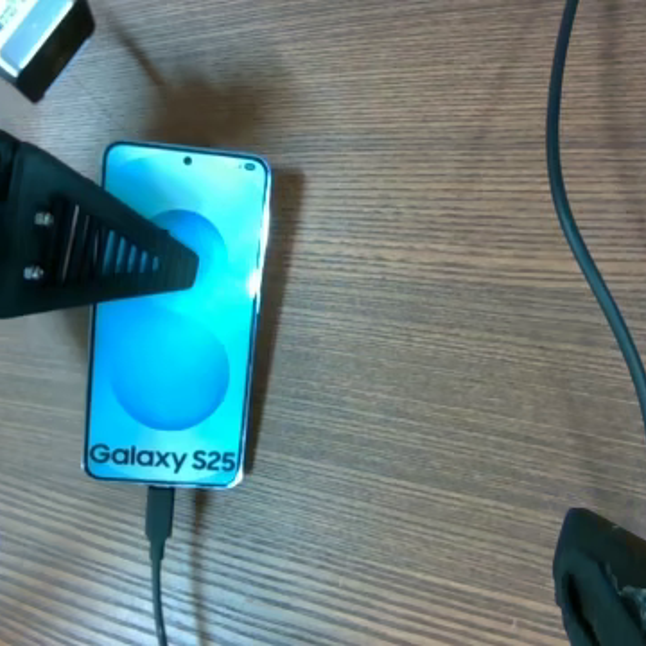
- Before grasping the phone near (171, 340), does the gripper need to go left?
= Yes
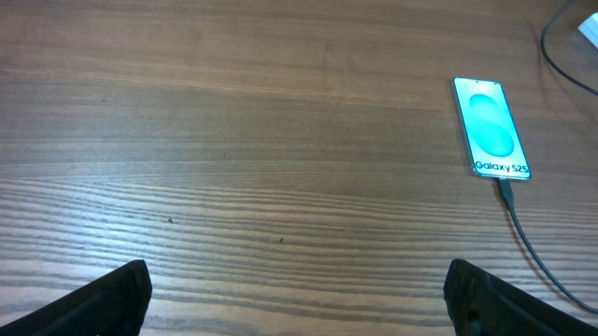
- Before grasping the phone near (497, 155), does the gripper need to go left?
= No
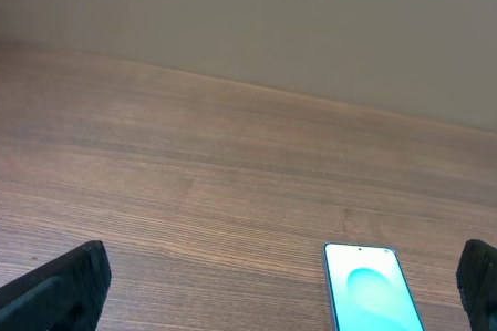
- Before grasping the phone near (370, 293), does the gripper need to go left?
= No
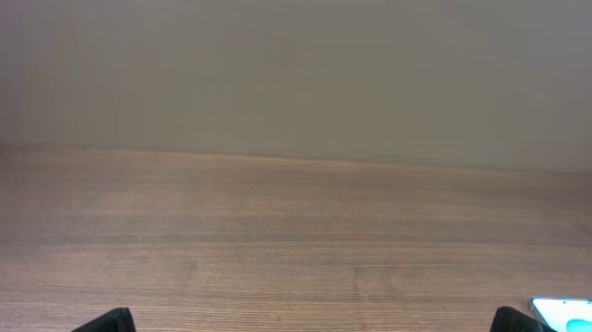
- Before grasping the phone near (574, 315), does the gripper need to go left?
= No
